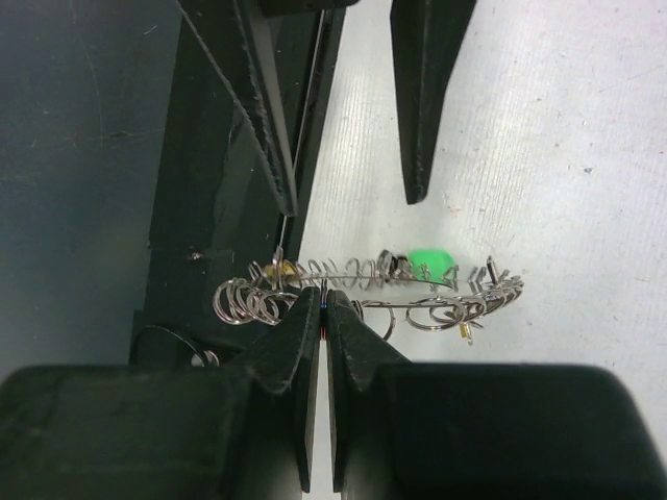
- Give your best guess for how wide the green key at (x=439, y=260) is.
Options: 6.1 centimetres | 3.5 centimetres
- 3.5 centimetres
